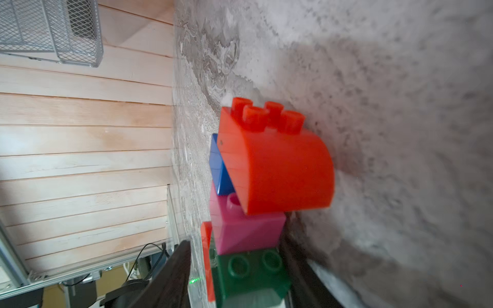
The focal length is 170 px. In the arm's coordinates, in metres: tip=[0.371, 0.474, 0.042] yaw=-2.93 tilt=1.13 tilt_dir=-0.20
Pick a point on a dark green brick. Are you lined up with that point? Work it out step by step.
Dark green brick: at (250, 275)
Going straight down, the gripper lands at: (271, 239)
Offset right in the picture ≈ 0.022 m, ignoring height (the point only appears left of the landing spot because of the viewpoint)
Offset up in the picture ≈ 0.003 m
Picture right, in the arm's axes = (cos(yaw), sin(yaw)) = (cos(-2.93), sin(-2.93)) = (-0.978, -0.210)
Picture up, in the arm's axes = (-sin(yaw), cos(yaw)) = (0.210, -0.978)
Move = offset right × picture right + offset up × picture up = 0.022 × (-0.978, -0.210) + 0.003 × (0.210, -0.978) = (-0.021, -0.008) m
Goal = tip + move = (0.371, 0.474) + (-0.021, -0.008) = (0.350, 0.466) m
Length of the move = √((-0.021)² + (-0.008)²) = 0.022 m
Lined up (within 0.02 m)? 0.022 ≥ 0.02, so no
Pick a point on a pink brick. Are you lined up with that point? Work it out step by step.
Pink brick: at (248, 234)
Going straight down, the gripper lands at: (271, 239)
Offset right in the picture ≈ 0.019 m, ignoring height (the point only appears left of the landing spot because of the viewpoint)
Offset up in the picture ≈ 0.020 m
Picture right, in the arm's axes = (cos(yaw), sin(yaw)) = (cos(-2.93), sin(-2.93)) = (-0.978, -0.210)
Picture up, in the arm's axes = (-sin(yaw), cos(yaw)) = (0.210, -0.978)
Move = offset right × picture right + offset up × picture up = 0.019 × (-0.978, -0.210) + 0.020 × (0.210, -0.978) = (-0.014, -0.024) m
Goal = tip + move = (0.371, 0.474) + (-0.014, -0.024) = (0.357, 0.450) m
Length of the move = √((-0.014)² + (-0.024)²) = 0.028 m
Lined up (within 0.02 m)? 0.028 ≥ 0.02, so no
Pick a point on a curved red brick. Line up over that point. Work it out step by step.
Curved red brick: at (277, 171)
Going straight down, the gripper lands at: (271, 239)
Offset right in the picture ≈ 0.035 m
Offset up in the picture ≈ 0.048 m
Picture right, in the arm's axes = (cos(yaw), sin(yaw)) = (cos(-2.93), sin(-2.93)) = (-0.978, -0.210)
Picture up, in the arm's axes = (-sin(yaw), cos(yaw)) = (0.210, -0.978)
Move = offset right × picture right + offset up × picture up = 0.035 × (-0.978, -0.210) + 0.048 × (0.210, -0.978) = (-0.024, -0.054) m
Goal = tip + move = (0.371, 0.474) + (-0.024, -0.054) = (0.347, 0.420) m
Length of the move = √((-0.024)² + (-0.054)²) = 0.059 m
Lined up already (within 0.02 m)? 0.059 ≥ 0.02, so no
